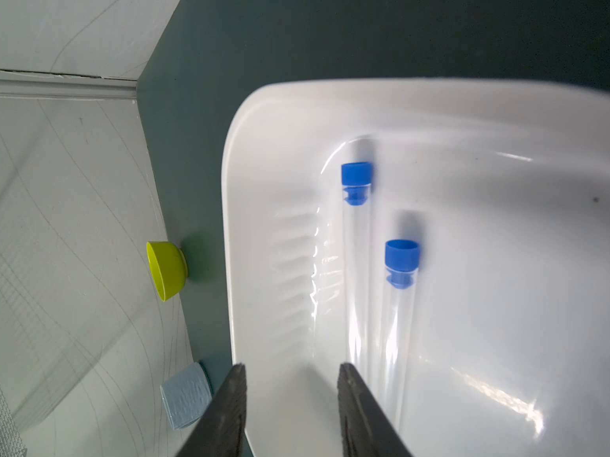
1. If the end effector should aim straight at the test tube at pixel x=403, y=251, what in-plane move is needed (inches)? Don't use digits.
two inches right, one inch up
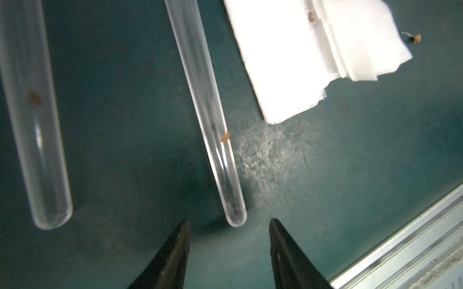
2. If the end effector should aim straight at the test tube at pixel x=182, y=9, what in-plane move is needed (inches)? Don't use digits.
one inch left, four inches up
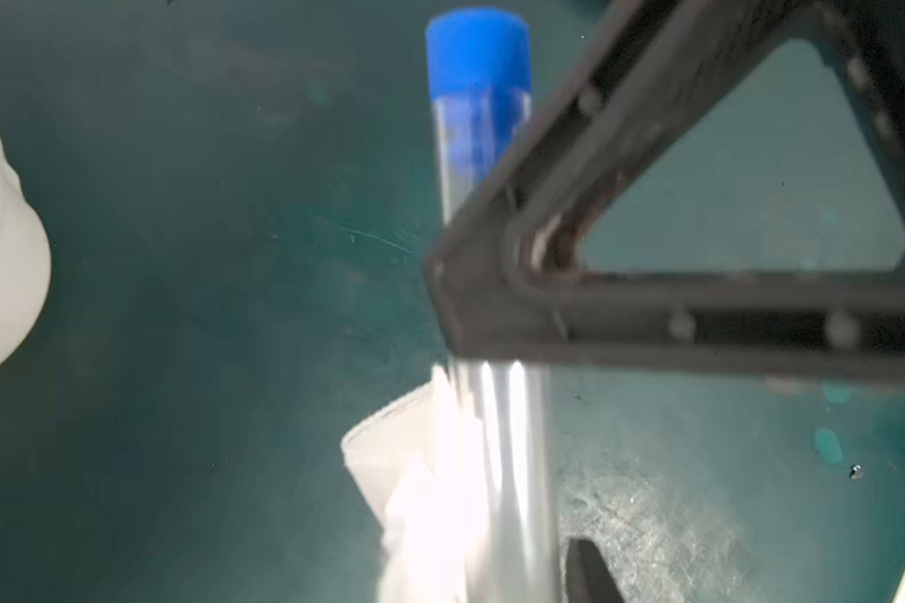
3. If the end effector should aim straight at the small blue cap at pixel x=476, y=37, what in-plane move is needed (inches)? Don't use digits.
zero inches left, three inches up
